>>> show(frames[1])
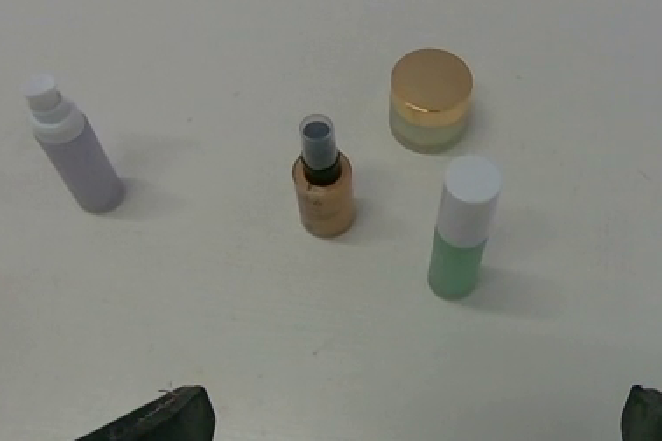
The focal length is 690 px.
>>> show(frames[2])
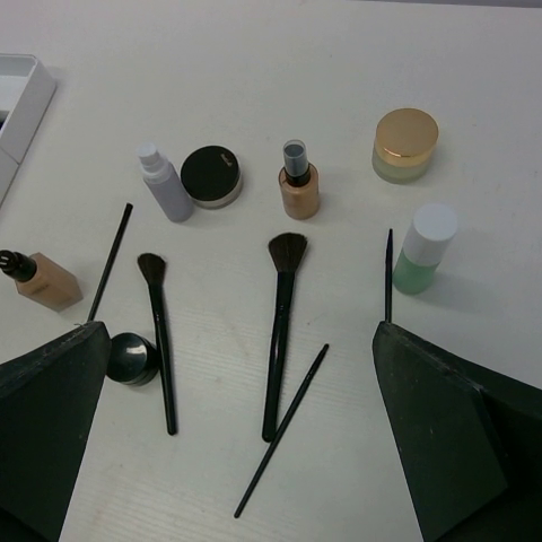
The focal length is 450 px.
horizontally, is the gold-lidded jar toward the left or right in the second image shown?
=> Right.
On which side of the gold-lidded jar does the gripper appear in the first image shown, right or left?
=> Left.
